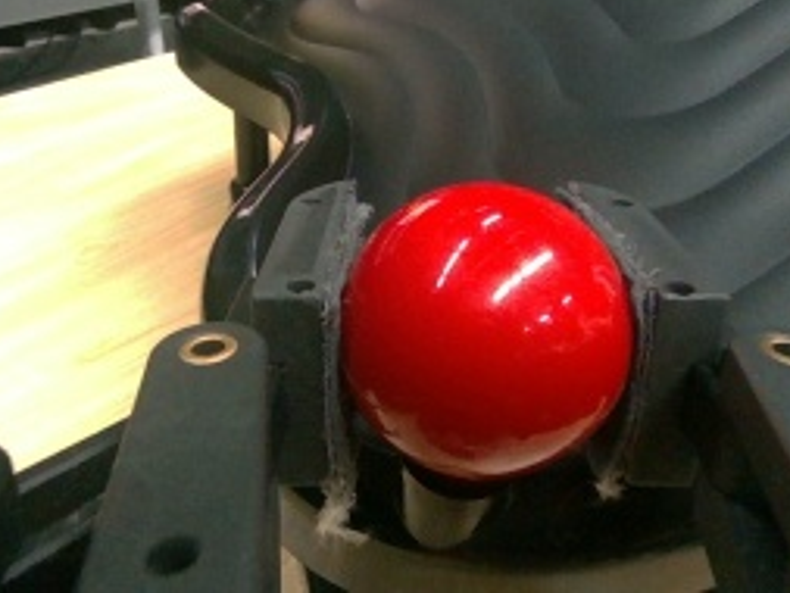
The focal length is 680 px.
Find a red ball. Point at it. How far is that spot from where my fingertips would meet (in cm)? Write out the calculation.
Where the fingertips would meet: at (457, 231), depth ≈ 11.2 cm
Red ball: at (485, 304), depth ≈ 7.4 cm
Forward = object depth - fingertip depth = 7.4 - 11.2 = -3.8 cm
Right of the fingertips ≈ 0.0 cm
Down from the fingertips ≈ 0.7 cm
Total distance = sqrt(forward^2 + right^2 + down^2) = sqrt((-3.8)^2 + 0.0^2 + 0.7^2) = 3.9 cm
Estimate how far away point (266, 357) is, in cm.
7.1
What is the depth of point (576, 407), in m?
0.074
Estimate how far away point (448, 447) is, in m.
0.075
